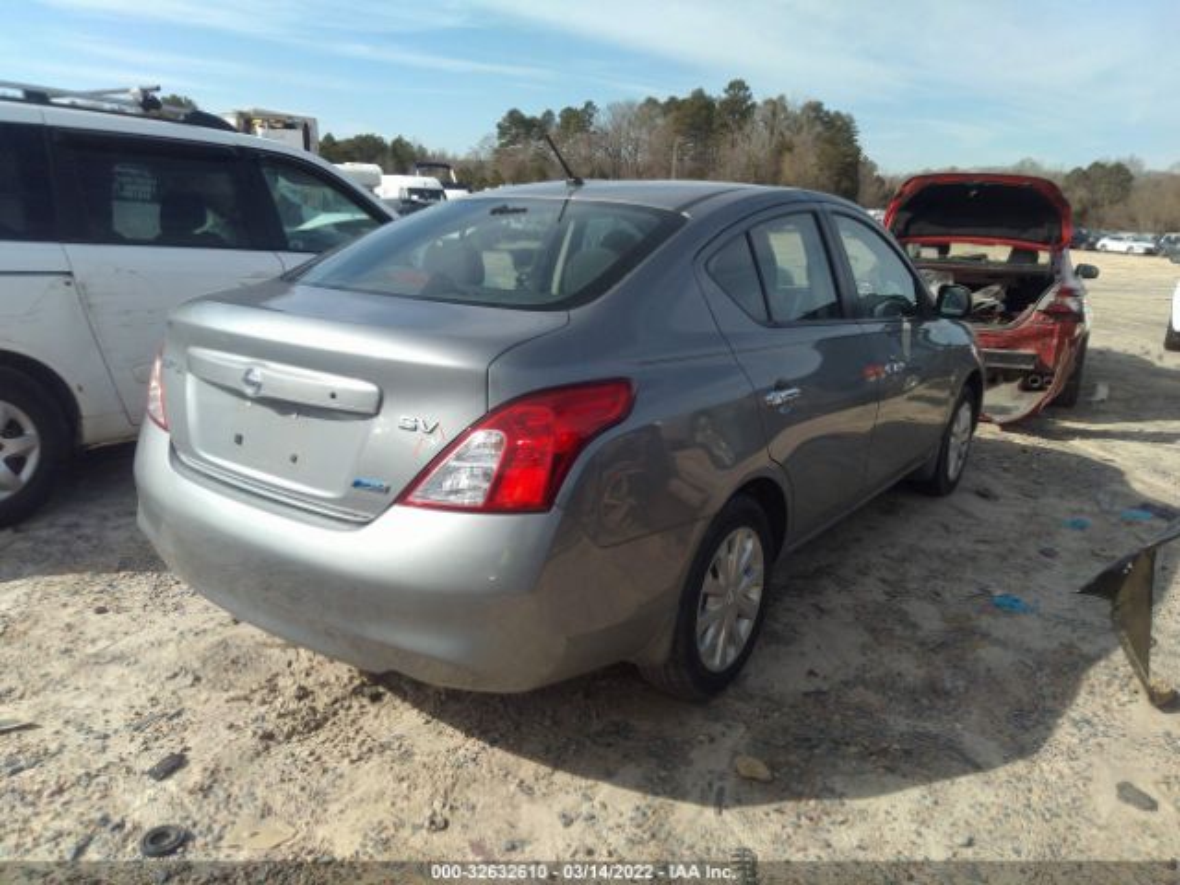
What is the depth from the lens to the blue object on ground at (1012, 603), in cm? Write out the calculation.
Edge pixels: (992, 599), (1032, 607)
Physical span across the view: about 17.9 cm
Apparent span = sqrt((1032 - 992)^2 + (607 - 599)^2) = 41 px
Focal length: about 870 px
Depth = focal length * physical span / apparent span = 870 * 17.9 / 41 = 379.8 cm
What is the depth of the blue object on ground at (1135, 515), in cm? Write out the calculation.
Edge pixels: (1121, 514), (1153, 514)
Physical span across the view: about 18.2 cm
Apparent span = 1153 - 1121 = 32 px
Depth = focal length * physical span / apparent span = 870 * 18.2 / 32 = 494.8 cm
